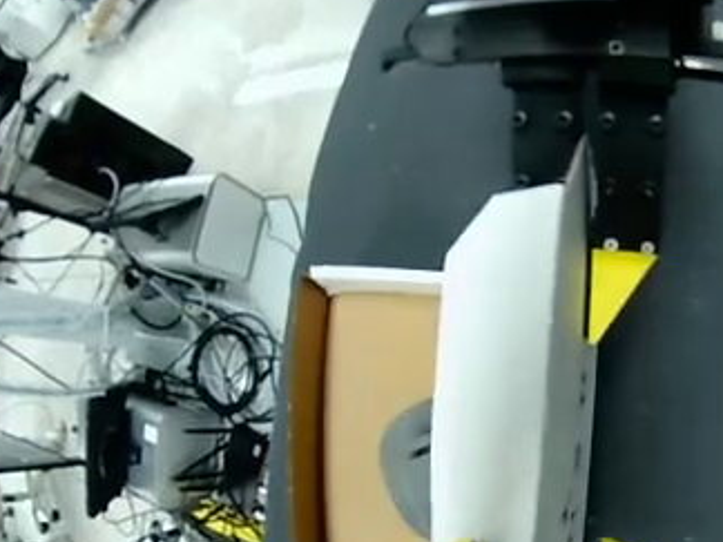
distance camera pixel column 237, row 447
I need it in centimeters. It's roughly 111.1 cm from the lens.
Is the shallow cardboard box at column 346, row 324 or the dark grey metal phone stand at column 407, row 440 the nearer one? The dark grey metal phone stand.
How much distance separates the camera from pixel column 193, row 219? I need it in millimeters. About 1053 mm from the camera.
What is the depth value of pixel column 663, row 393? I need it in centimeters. That's 21.2 cm.
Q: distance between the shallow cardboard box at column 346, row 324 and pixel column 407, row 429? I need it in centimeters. They're about 7.7 cm apart.
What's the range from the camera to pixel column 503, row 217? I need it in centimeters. Close to 11.6 cm.
